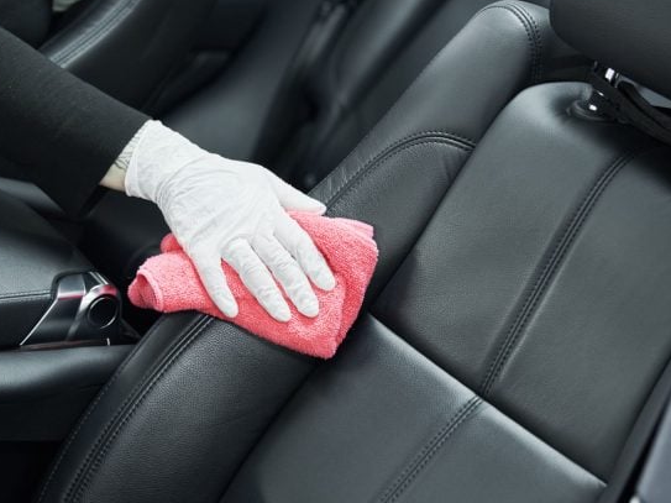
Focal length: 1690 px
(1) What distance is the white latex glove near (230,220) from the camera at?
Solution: 1.48 metres
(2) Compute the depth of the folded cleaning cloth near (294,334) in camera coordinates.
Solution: 1.42 metres
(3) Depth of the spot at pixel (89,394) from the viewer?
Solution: 1.45 metres
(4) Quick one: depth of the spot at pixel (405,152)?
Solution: 1.49 metres
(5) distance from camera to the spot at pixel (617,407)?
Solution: 1.34 metres
